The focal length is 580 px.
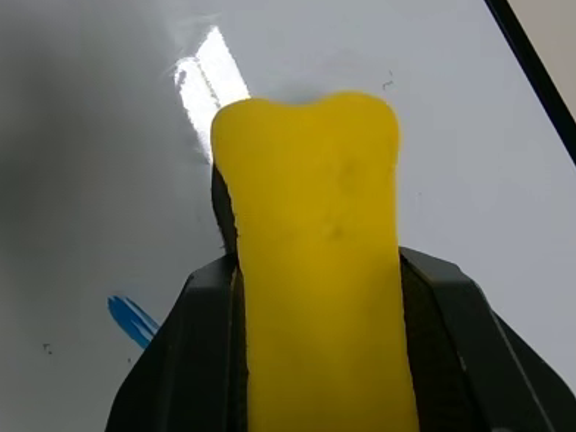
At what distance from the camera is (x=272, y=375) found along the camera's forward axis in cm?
8.2

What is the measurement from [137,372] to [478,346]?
0.136ft

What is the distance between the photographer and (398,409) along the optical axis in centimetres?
8.2

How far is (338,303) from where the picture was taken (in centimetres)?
8.7

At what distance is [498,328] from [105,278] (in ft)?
0.272

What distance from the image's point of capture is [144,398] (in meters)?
0.066

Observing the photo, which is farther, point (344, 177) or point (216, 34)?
point (216, 34)

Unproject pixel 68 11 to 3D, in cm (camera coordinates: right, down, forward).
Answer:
(-5.0, -4.7, 13.0)

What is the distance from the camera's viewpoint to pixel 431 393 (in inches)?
3.00

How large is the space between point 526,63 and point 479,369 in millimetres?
91

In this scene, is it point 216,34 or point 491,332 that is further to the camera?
point 216,34

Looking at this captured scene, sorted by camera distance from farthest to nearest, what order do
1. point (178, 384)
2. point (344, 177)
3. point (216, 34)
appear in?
point (216, 34) > point (344, 177) > point (178, 384)

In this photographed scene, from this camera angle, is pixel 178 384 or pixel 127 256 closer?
pixel 178 384

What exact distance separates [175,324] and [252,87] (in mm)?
69

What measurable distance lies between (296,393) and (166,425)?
24 millimetres

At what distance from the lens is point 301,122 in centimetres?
9.8

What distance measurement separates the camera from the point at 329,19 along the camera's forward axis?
0.431 feet

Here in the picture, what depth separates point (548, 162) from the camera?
5.22 inches

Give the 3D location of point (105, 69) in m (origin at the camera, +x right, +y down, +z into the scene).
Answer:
(-0.041, -0.033, 0.129)

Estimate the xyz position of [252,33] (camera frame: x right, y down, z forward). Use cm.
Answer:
(-0.8, -4.1, 13.1)

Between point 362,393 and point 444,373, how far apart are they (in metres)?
0.015

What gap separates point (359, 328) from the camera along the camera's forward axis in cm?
8.6

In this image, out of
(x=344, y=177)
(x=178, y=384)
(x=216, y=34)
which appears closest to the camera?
(x=178, y=384)
